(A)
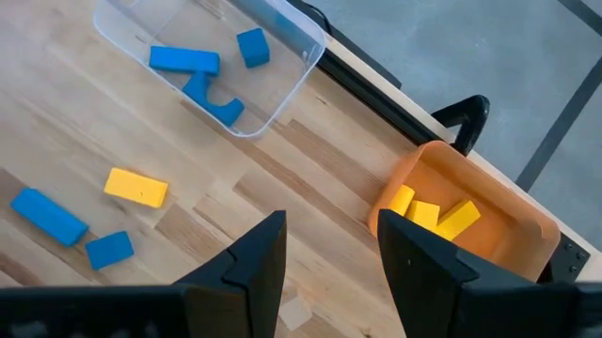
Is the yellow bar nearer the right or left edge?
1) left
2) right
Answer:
1
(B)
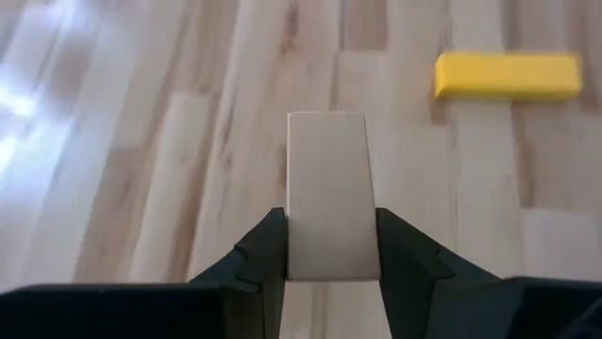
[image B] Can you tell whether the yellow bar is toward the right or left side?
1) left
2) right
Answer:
2
